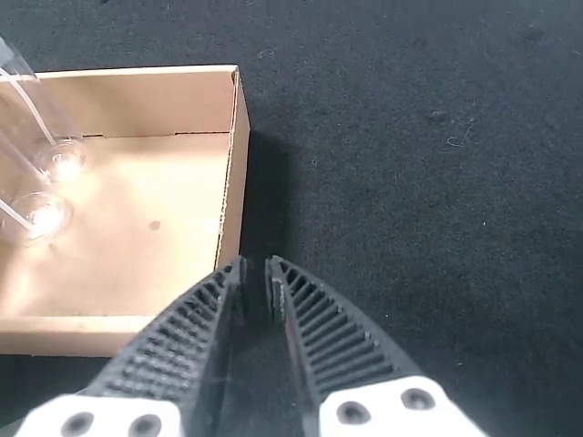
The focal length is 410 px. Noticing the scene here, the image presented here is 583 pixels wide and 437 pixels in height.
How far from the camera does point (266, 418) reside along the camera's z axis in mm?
184

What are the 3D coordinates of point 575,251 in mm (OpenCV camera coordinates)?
(146, 19, 210)

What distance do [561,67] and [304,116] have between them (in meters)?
0.171

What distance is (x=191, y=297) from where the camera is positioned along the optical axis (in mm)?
114

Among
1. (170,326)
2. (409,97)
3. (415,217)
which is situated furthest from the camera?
(409,97)

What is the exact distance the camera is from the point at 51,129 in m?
0.254

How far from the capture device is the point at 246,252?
226mm

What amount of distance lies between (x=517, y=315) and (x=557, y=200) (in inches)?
2.83

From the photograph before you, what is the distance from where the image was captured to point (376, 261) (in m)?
0.217

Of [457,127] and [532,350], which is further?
[457,127]

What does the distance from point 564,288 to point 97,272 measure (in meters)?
0.239

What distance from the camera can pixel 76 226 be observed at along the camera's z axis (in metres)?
0.244

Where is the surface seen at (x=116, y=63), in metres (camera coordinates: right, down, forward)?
(-0.131, -0.116, 0.321)

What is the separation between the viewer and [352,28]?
12.39 inches

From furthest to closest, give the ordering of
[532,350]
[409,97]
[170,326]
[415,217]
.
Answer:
[409,97] → [415,217] → [532,350] → [170,326]

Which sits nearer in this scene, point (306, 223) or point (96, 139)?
point (306, 223)

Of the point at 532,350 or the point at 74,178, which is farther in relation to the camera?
the point at 74,178

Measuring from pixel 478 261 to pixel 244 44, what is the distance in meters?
0.228

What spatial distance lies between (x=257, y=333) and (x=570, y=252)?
0.534ft

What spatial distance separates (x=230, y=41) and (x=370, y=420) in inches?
12.01

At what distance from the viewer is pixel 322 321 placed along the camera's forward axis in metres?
0.106

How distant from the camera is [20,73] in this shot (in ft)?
0.706

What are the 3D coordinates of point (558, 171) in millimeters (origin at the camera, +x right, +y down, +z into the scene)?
(153, -23, 233)
